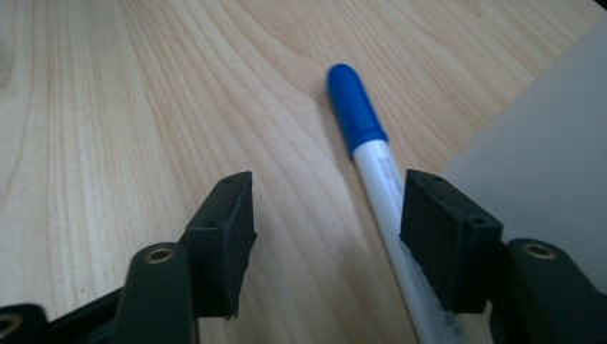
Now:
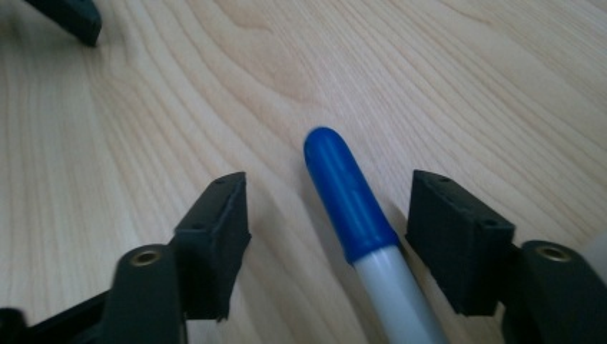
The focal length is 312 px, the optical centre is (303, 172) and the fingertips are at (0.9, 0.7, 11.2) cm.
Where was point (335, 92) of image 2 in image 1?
[323, 52]
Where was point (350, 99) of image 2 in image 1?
[333, 60]
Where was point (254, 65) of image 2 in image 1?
[262, 17]
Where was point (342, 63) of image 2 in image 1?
[331, 35]
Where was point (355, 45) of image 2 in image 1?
[342, 27]
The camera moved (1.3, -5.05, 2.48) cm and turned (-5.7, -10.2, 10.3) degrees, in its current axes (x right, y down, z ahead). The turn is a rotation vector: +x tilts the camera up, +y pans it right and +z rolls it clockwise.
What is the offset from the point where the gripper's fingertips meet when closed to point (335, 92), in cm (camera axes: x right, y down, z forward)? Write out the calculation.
Same point in image 1: (323, 52)
Lens distortion: small
Without the rotation = (323, 52) rotated by (5.7, 10.2, -10.3) degrees = (355, 5)
Shift in y = 5 - 92 = -87 px
Pixels from centre = 5 - 172 = -167 px
Depth = (focal length * move down - pixels from centre * move ahead) / shift = (312 * (-5.05) - (-167) * 2.48) / (-87) = (-1575.6 - (-414.16)) / (-87) = -1161.44 / (-87) = 13.3 cm
Right of the camera = (x - centre x) * depth / focal length = (335 - 303) * 13.3 / 312 = 1.4 cm
Down from the camera = (y - centre y) * depth / focal length = (92 - 172) * 13.3 / 312 = -3.4 cm
Offset = (right, down, depth) - fingertips = (1.4, -3.4, 13.3) - (0.9, 0.7, 11.2) = (0.5, -4.1, 2.1) cm
Would the fingertips close on that exact spot? no
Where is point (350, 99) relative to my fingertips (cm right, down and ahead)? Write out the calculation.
Same point in image 1: (333, 60)
Lens distortion: small
Without the rotation = (333, 60) rotated by (5.7, 10.2, -10.3) degrees = (368, 11)
Shift in y = 11 - 99 = -88 px
Pixels from centre = 11 - 172 = -161 px
Depth = (focal length * move down - pixels from centre * move ahead) / shift = (312 * (-5.05) - (-161) * 2.48) / (-88) = (-1575.6 - (-399.28)) / (-88) = -1176.32 / (-88) = 13.4 cm
Right of the camera = (x - centre x) * depth / focal length = (350 - 303) * 13.4 / 312 = 2.0 cm
Down from the camera = (y - centre y) * depth / focal length = (99 - 172) * 13.4 / 312 = -3.1 cm
Offset = (right, down, depth) - fingertips = (2.0, -3.1, 13.4) - (0.9, 0.7, 11.2) = (1.1, -3.8, 2.2) cm
Would the fingertips close on that exact spot? no
